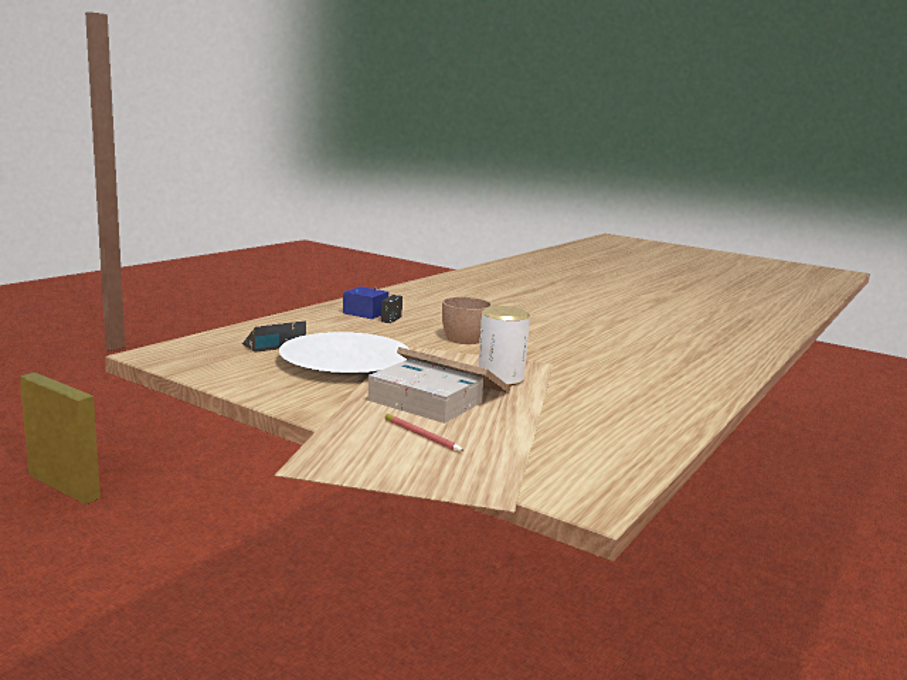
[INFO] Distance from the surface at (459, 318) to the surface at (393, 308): 176 millimetres
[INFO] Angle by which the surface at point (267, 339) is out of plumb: 0°
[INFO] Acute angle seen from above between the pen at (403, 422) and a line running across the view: 43°
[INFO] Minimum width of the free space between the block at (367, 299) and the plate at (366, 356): 164 millimetres
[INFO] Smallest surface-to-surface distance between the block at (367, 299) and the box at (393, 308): 15 millimetres
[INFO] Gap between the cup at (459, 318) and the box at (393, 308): 113 millimetres
